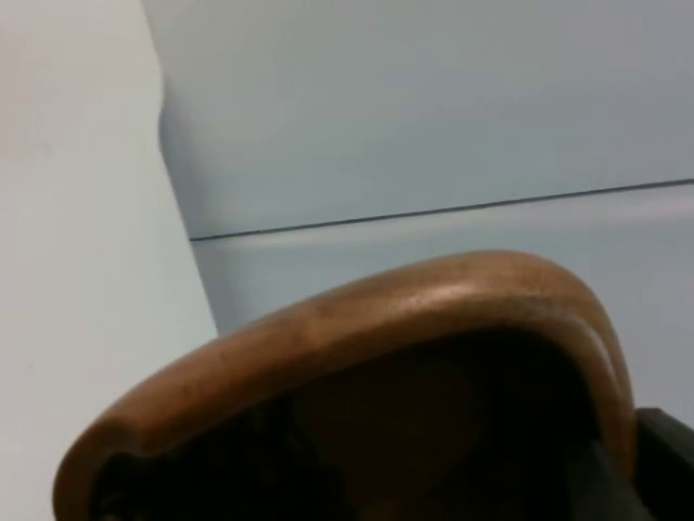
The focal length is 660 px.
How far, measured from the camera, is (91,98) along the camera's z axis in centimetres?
46.8

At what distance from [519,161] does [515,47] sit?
0.075 m

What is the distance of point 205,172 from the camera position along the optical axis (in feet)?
1.826

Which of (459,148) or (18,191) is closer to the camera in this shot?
(18,191)

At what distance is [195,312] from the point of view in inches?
21.88

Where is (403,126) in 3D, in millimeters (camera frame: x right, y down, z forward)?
(42, -111, 478)

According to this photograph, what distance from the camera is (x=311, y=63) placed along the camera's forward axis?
0.483m

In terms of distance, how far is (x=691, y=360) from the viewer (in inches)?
18.87

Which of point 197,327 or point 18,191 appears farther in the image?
point 197,327

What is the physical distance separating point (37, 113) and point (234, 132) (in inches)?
5.99

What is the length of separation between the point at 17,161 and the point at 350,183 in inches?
8.99

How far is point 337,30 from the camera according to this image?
1.530ft

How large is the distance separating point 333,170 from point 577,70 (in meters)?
0.186

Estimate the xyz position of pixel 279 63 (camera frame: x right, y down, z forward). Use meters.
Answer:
(-0.049, -0.160, 0.493)

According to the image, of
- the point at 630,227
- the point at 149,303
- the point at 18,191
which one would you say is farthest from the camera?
the point at 149,303

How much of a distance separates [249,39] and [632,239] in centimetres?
31.1

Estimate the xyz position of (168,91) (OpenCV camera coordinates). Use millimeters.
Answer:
(-144, -153, 542)

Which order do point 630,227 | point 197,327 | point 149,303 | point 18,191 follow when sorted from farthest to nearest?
point 197,327 → point 149,303 → point 630,227 → point 18,191

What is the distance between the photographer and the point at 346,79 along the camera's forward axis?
47.8cm

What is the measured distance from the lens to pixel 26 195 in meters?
0.413

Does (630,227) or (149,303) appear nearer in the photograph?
(630,227)

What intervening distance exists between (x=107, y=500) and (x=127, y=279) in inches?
15.25

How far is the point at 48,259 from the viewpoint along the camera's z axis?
424 mm
